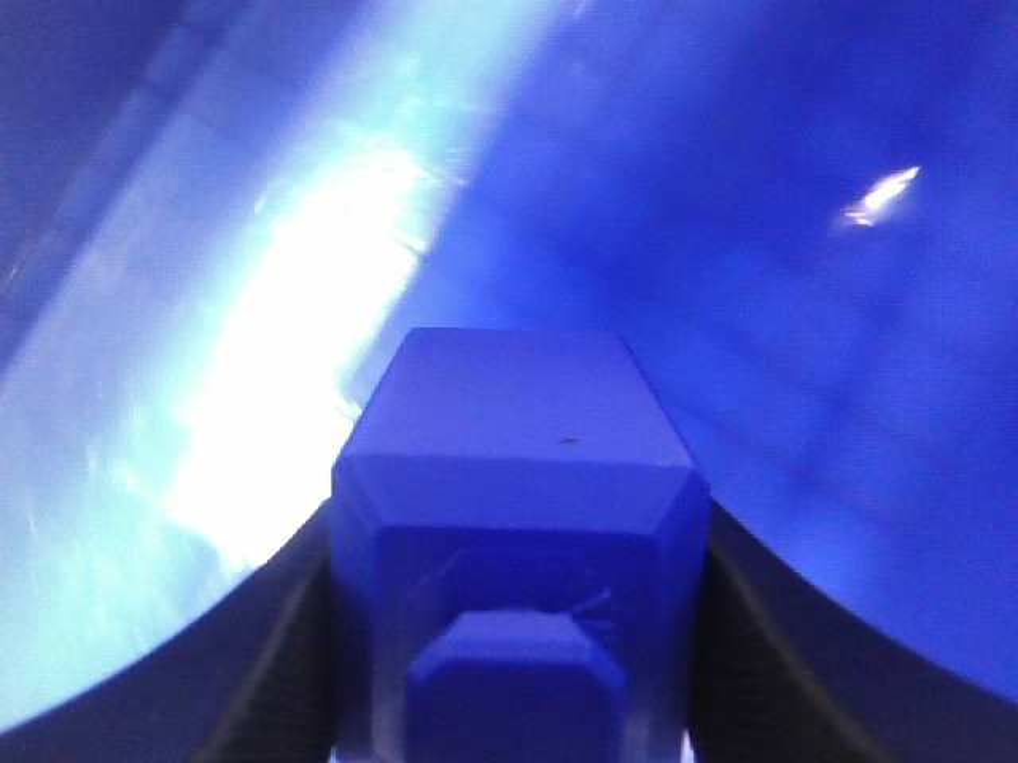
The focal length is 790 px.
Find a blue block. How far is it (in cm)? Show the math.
Location: (514, 476)
Edge pixels: (331, 546), (703, 546)
Span in the image = 703 − 331 = 372 px
True span ≈ 4.4 cm
Distance from the camera = focal length × true span ÷ span in the image = 790 × 4.4 ÷ 372 = 9.3 cm
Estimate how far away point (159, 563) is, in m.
0.27
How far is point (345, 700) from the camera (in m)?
0.10
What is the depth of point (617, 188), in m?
0.27
